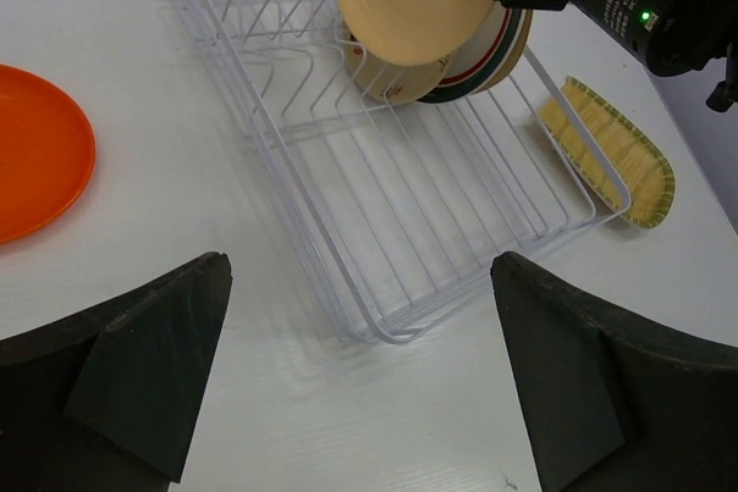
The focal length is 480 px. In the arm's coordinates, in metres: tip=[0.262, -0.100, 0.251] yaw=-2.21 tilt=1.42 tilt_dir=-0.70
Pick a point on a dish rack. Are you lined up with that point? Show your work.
Dish rack: pixel (402, 202)
Going straight down, the gripper lands at: (239, 382)
Offset right in the image ≈ 0.135 m
Offset up in the image ≈ 0.180 m
Image right, in the arm's axes = (cos(yaw), sin(yaw)) = (cos(-2.21), sin(-2.21)) = (-0.597, -0.803)
Image up, in the arm's axes = (-sin(yaw), cos(yaw)) = (0.803, -0.597)
Move = offset right × image right + offset up × image up = 0.135 × (-0.597, -0.803) + 0.180 × (0.803, -0.597) = (0.064, -0.216) m
New position = tip + move = (0.262, -0.100) + (0.064, -0.216) = (0.326, -0.316) m
Distance to move = √(0.064² + (-0.216)²) = 0.225 m
Lined up (within 0.02 m)? 0.225 ≥ 0.02, so no
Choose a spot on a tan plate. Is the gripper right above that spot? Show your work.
Tan plate: pixel (409, 3)
Going straight down, the gripper lands at: (239, 382)
Offset right in the image ≈ 0.074 m
Offset up in the image ≈ 0.273 m
Image right, in the arm's axes = (cos(yaw), sin(yaw)) = (cos(-2.21), sin(-2.21)) = (-0.597, -0.803)
Image up, in the arm's axes = (-sin(yaw), cos(yaw)) = (0.803, -0.597)
Move = offset right × image right + offset up × image up = 0.074 × (-0.597, -0.803) + 0.273 × (0.803, -0.597) = (0.175, -0.222) m
New position = tip + move = (0.262, -0.100) + (0.175, -0.222) = (0.437, -0.322) m
Distance to move = √(0.175² + (-0.222)²) = 0.283 m
Lined up (within 0.02 m)? 0.283 ≥ 0.02, so no
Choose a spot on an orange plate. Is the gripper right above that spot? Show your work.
Orange plate: pixel (40, 153)
Going straight down, the gripper lands at: (239, 382)
Offset right in the image ≈ -0.168 m
Offset up in the image ≈ 0.148 m
Image right, in the arm's axes = (cos(yaw), sin(yaw)) = (cos(-2.21), sin(-2.21)) = (-0.597, -0.803)
Image up, in the arm's axes = (-sin(yaw), cos(yaw)) = (0.803, -0.597)
Move = offset right × image right + offset up × image up = -0.168 × (-0.597, -0.803) + 0.148 × (0.803, -0.597) = (0.219, 0.047) m
New position = tip + move = (0.262, -0.100) + (0.219, 0.047) = (0.481, -0.053) m
Distance to move = √(0.219² + 0.047²) = 0.224 m
Lined up (within 0.02 m)? 0.224 ≥ 0.02, so no
